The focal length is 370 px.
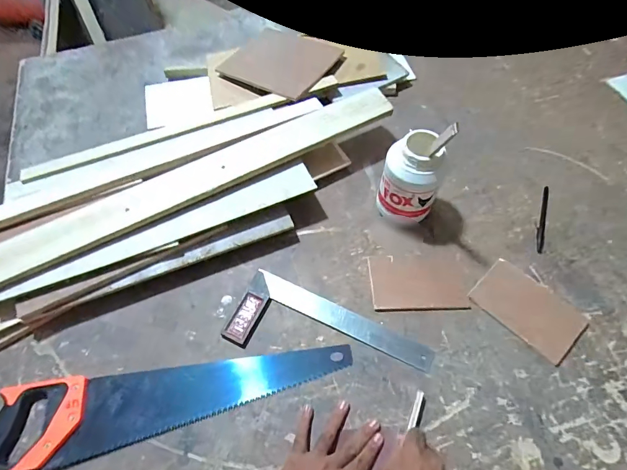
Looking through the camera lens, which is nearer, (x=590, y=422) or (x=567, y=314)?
(x=590, y=422)

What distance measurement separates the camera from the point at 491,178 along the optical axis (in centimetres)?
72.7

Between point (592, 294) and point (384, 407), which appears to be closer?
point (384, 407)

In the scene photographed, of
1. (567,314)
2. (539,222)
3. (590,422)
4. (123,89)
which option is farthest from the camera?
(123,89)

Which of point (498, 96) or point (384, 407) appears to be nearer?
point (384, 407)

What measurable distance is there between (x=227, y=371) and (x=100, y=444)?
0.191 meters

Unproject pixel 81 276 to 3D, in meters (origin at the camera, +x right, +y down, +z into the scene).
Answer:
(-0.360, 0.065, 0.564)

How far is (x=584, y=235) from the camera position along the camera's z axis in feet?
2.168

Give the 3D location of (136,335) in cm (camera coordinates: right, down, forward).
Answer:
(-28.1, 15.9, 58.0)

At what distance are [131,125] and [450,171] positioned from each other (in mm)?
697

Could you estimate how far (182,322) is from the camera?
58.8 centimetres

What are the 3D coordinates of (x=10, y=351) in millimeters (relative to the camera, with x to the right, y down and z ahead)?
(-476, 183, 566)

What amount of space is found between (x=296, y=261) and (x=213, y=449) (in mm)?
304

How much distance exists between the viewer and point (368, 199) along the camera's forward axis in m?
0.706

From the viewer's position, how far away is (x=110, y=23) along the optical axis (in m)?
1.332

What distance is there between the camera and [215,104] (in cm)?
78.9

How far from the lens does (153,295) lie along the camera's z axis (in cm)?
60.7

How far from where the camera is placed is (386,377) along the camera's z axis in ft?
1.804

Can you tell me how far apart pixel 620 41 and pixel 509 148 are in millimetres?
477

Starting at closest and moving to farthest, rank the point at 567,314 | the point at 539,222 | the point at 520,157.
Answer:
the point at 567,314 < the point at 539,222 < the point at 520,157

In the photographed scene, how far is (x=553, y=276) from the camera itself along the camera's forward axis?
0.622 metres

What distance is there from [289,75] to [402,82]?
256mm

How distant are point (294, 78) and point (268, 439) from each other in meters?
0.669
